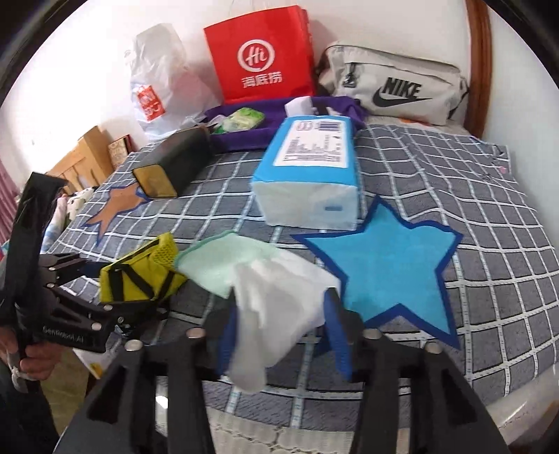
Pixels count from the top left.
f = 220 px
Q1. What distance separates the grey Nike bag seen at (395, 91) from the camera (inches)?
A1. 13.1

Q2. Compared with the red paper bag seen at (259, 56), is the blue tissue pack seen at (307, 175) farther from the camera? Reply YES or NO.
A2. NO.

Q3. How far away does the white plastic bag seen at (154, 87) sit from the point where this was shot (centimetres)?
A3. 35.0

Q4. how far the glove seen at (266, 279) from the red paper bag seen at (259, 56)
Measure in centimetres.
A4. 49.1

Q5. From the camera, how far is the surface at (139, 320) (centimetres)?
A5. 14.9

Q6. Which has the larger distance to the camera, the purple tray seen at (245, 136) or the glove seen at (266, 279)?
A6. purple tray

